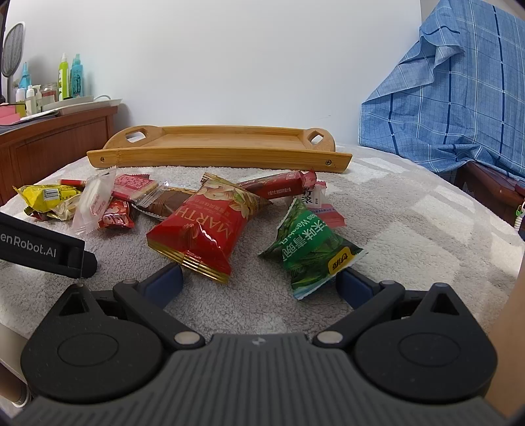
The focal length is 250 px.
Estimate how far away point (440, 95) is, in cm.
57.0
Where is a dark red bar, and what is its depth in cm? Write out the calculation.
Position in the image: (279, 186)
Edges: (275, 174), (279, 197)
Size in pixels = sqrt((279 - 275)^2 + (197 - 174)^2) = 23 px
Actual size: about 2.0 cm
Depth = focal length * actual size / size in pixels = 250 * 2.0 / 23 = 21.7 cm
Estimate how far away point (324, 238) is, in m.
0.146
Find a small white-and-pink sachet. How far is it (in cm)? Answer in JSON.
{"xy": [320, 200], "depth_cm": 19.6}
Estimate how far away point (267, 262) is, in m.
0.166
